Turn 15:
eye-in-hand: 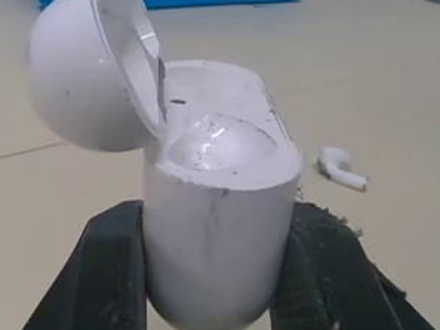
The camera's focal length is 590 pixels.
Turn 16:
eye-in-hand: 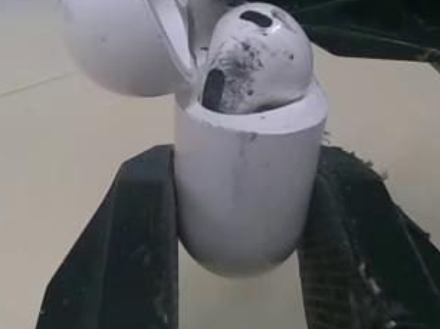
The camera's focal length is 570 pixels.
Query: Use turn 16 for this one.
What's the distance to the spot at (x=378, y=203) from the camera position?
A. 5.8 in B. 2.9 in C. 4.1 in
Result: B
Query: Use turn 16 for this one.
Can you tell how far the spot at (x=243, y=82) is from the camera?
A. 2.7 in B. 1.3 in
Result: A
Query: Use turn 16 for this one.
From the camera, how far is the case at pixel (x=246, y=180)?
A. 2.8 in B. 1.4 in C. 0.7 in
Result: A
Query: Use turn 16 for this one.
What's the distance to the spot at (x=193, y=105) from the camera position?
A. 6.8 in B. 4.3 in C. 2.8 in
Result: C
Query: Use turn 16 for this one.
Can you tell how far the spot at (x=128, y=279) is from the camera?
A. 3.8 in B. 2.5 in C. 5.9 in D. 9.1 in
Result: B
